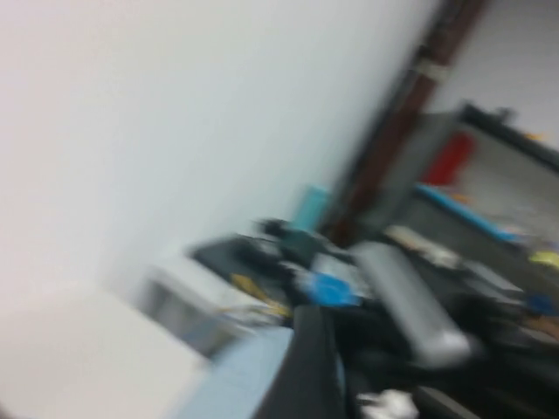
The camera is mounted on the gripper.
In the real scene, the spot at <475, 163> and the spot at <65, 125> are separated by 177.5 cm, point to point.
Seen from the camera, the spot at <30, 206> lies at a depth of 59.2 cm.
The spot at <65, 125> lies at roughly 57.1 cm from the camera.
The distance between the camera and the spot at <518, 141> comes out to 194.3 cm.
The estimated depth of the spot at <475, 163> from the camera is 203.8 cm.
